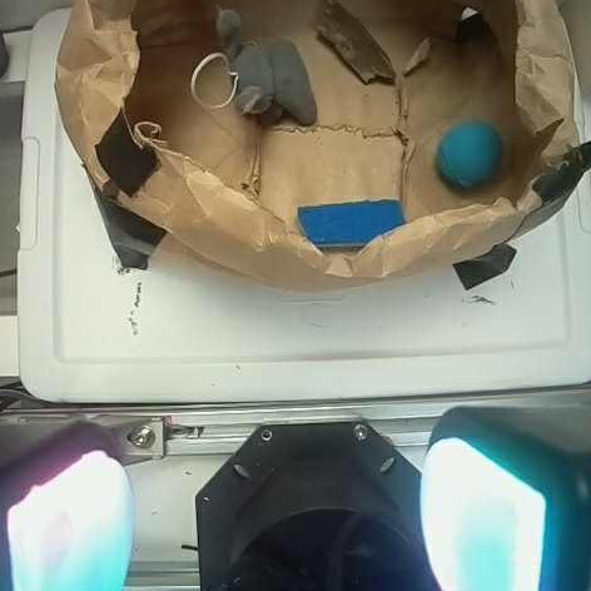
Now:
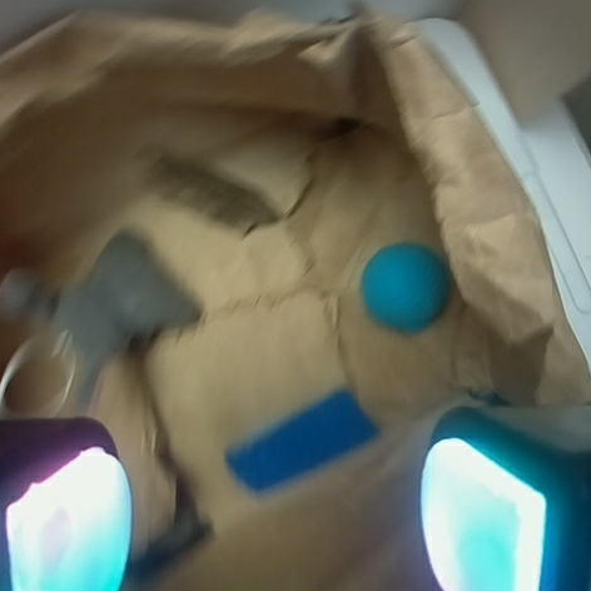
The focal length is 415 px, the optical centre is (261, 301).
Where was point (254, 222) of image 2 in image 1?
[375, 76]
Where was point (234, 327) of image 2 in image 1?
[334, 139]
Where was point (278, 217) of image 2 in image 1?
[394, 77]
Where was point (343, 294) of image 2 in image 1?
[419, 148]
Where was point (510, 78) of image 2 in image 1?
[583, 57]
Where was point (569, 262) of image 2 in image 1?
[585, 196]
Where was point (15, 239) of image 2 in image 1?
[210, 20]
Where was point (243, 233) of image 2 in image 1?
[365, 81]
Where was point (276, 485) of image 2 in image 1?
[326, 243]
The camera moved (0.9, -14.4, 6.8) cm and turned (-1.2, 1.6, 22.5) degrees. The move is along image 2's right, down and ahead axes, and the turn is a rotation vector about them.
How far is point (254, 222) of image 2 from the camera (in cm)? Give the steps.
In image 1: (375, 76)
Lens distortion: too large to triangulate
Estimated depth ≈ 22.0 cm
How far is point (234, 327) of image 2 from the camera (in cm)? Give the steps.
In image 1: (334, 139)
Lens distortion: small
Without the rotation = (334, 139) rotated by (1.2, -1.6, -22.5) degrees = (253, 116)
Parallax in y = 116 - 327 = -211 px
Pixels from centre = 116 - 301 = -185 px
Depth = (focal length * move down - pixels from centre * move ahead) / parallax = (415 * (-14.4) - (-185) * 6.8) / (-211) = (-5976 - (-1258)) / (-211) = -4718 / (-211) = 22.4 cm
